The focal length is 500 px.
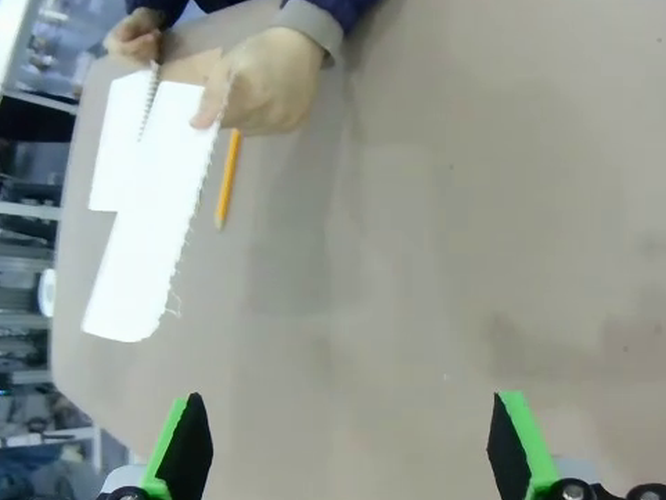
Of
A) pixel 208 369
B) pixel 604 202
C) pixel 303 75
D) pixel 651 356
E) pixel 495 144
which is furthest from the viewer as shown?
pixel 208 369

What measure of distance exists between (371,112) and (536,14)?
16.4 cm

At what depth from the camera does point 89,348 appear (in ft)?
2.351

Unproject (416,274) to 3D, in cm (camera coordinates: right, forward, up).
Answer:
(6.5, 38.9, -1.9)

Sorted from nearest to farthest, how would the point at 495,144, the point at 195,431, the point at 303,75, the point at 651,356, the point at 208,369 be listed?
the point at 195,431, the point at 651,356, the point at 495,144, the point at 303,75, the point at 208,369

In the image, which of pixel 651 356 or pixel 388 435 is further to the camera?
pixel 388 435

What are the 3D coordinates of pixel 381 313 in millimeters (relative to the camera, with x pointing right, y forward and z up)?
(39, 406, -52)

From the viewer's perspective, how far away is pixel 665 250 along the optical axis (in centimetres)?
27.8

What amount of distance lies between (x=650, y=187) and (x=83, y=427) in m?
2.702

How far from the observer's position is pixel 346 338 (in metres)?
0.424

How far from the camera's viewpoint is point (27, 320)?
2027 millimetres

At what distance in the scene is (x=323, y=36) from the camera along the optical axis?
0.388 metres

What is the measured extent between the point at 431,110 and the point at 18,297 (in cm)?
234.6

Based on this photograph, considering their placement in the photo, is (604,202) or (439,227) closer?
(604,202)

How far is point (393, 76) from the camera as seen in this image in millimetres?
417

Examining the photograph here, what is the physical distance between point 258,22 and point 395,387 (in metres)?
0.418

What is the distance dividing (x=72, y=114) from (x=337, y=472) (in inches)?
75.84

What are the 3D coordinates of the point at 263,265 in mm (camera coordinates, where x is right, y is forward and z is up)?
(-68, 490, -15)

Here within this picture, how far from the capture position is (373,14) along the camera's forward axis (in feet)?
1.433

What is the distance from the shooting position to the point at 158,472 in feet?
0.332

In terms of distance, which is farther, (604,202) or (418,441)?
(418,441)

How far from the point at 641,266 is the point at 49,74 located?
3820 mm

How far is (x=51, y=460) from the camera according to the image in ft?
7.491
